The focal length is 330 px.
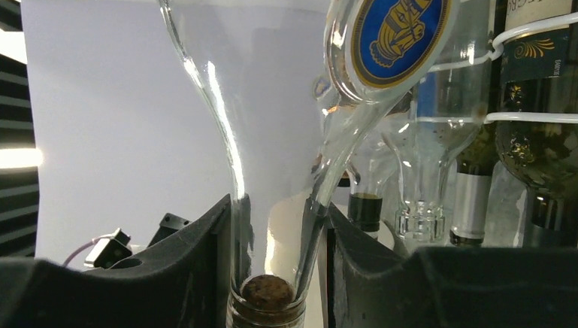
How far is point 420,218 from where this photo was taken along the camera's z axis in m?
0.203

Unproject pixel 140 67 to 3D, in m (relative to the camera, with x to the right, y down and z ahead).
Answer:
(-0.378, -0.245, 0.826)

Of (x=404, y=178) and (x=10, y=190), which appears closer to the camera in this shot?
(x=404, y=178)

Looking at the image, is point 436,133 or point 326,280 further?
point 436,133

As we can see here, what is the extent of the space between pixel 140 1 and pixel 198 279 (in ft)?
3.048

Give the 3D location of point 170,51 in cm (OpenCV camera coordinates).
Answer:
(-29.6, -28.2, 81.6)

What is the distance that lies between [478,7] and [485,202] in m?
0.172

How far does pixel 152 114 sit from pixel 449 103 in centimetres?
78.2

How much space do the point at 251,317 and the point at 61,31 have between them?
3.329 feet

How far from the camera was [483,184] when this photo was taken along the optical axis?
0.937 feet

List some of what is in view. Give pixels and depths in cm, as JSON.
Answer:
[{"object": "cork", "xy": [267, 292], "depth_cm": 11.2}]

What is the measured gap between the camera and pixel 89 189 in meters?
0.854

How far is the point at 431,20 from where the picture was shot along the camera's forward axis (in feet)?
0.317

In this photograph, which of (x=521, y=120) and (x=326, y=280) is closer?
(x=326, y=280)

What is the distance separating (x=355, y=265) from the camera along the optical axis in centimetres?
6.8

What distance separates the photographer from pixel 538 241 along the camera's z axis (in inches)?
8.11

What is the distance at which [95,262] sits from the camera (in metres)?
0.420

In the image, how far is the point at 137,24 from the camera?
824mm
